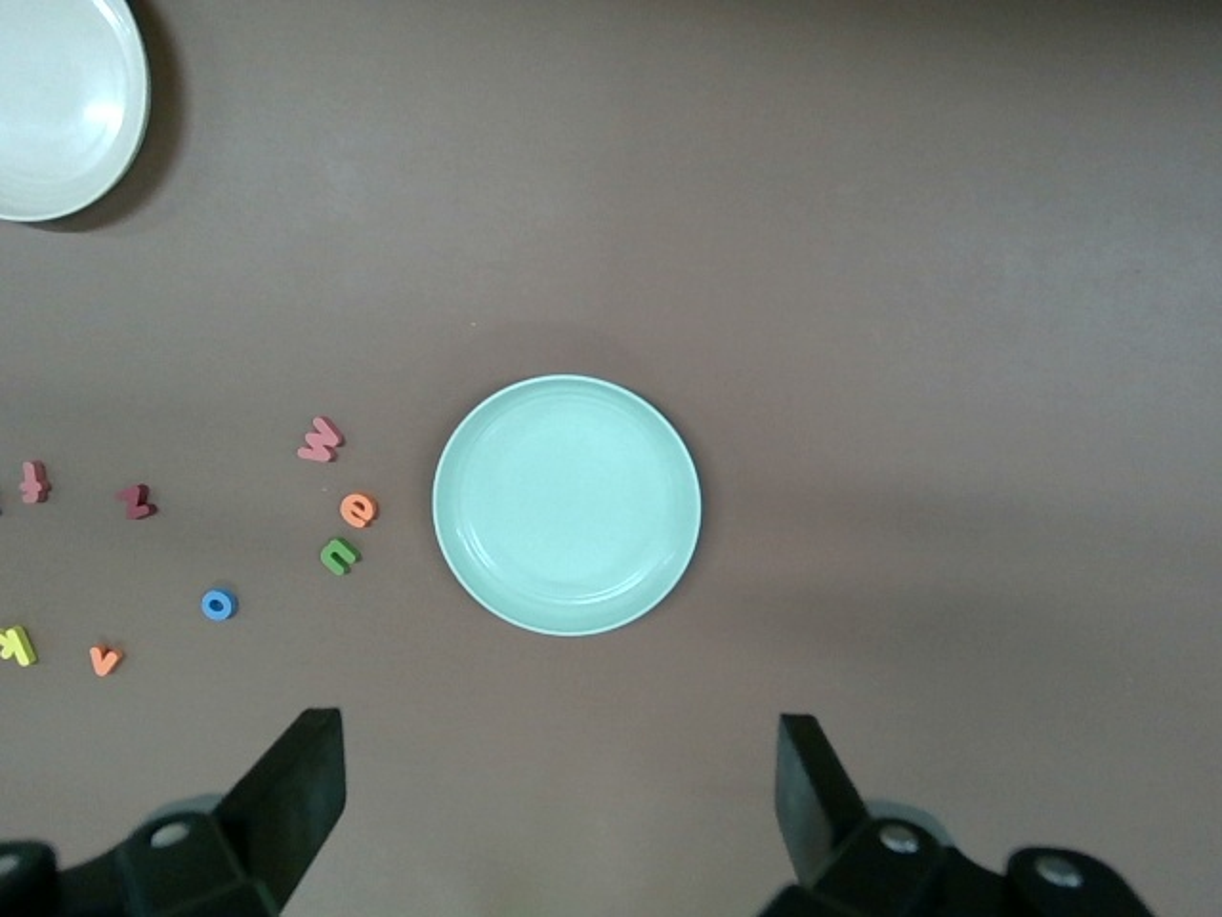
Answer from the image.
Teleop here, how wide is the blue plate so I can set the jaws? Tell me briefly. Approximately 19.7 cm.
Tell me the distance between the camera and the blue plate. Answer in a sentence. It's about 56.4 cm away.
